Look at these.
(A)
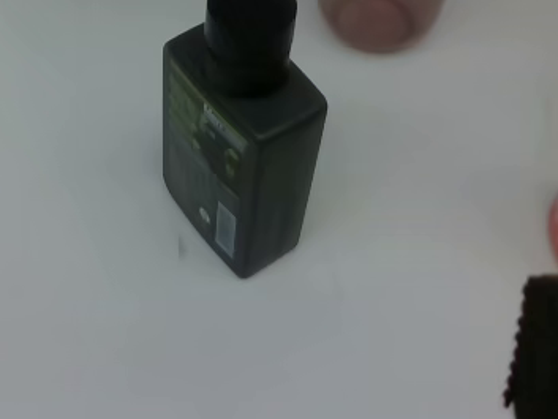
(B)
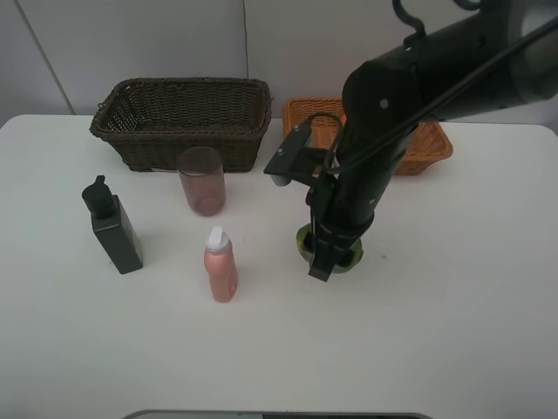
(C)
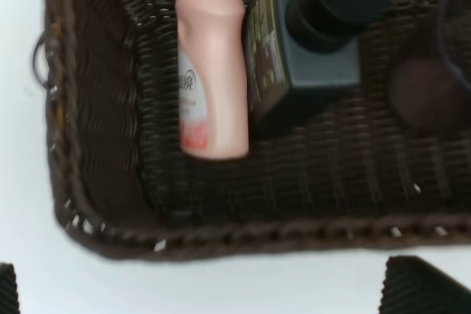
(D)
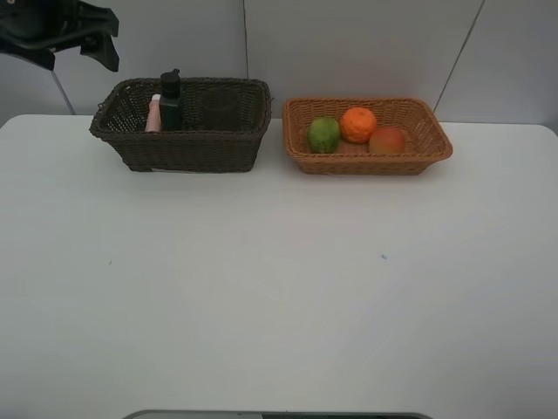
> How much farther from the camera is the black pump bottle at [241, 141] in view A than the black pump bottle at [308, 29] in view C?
11.3 centimetres
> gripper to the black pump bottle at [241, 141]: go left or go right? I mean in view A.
right
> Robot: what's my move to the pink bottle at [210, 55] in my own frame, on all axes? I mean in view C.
right 1.1 centimetres; up 0.6 centimetres; forward 17.1 centimetres
